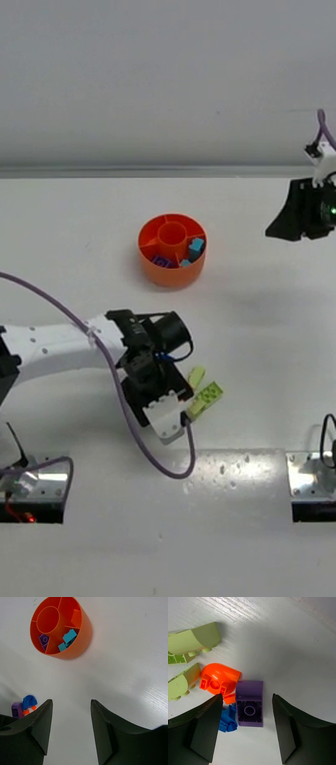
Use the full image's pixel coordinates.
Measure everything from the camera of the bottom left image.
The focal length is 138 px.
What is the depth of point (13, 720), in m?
0.404
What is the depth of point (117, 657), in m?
0.353
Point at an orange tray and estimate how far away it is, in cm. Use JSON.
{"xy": [83, 636], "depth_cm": 31.9}
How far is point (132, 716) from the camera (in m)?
0.333
